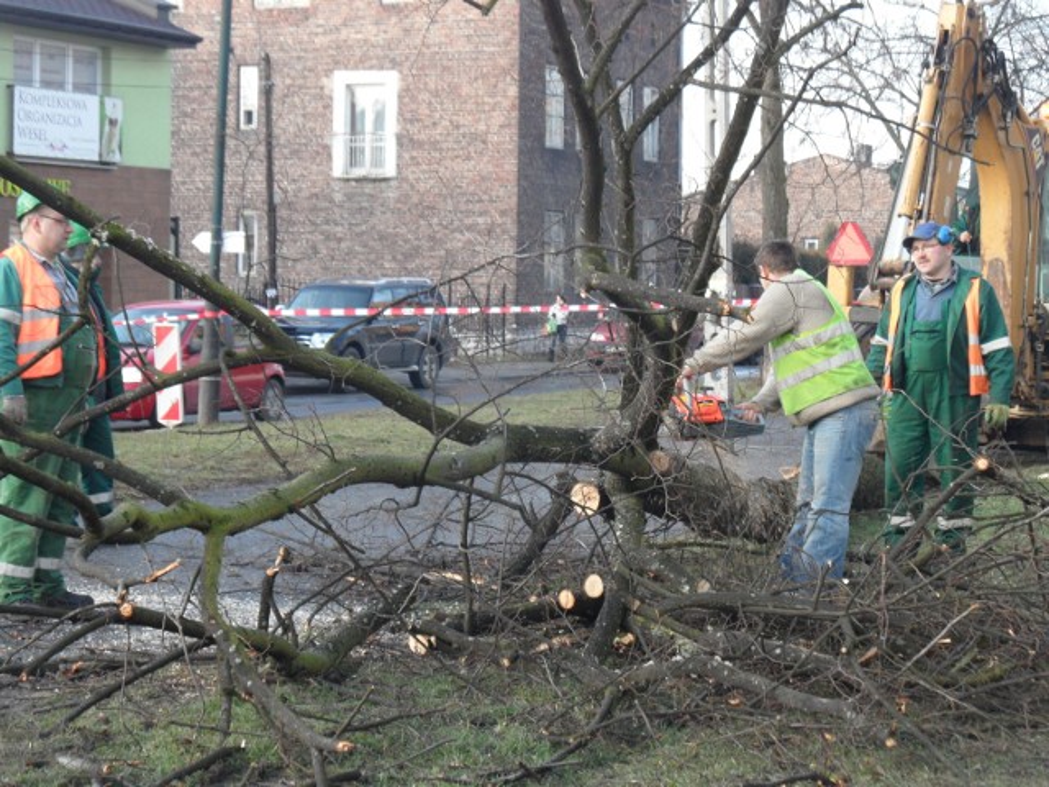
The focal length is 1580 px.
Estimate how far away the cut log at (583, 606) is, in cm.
609.4
